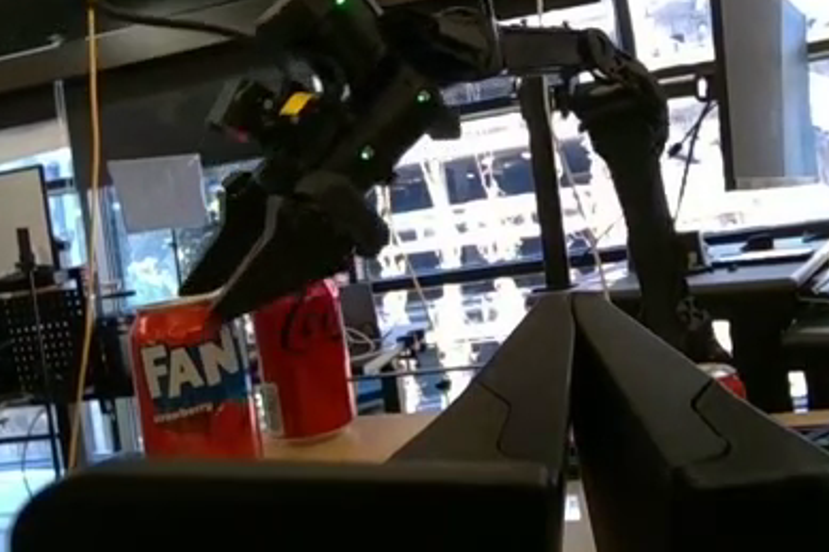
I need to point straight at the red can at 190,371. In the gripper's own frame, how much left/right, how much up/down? It's 7.0 in to the left and 6.5 in down.
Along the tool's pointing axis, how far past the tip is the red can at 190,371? Still 9.4 in.
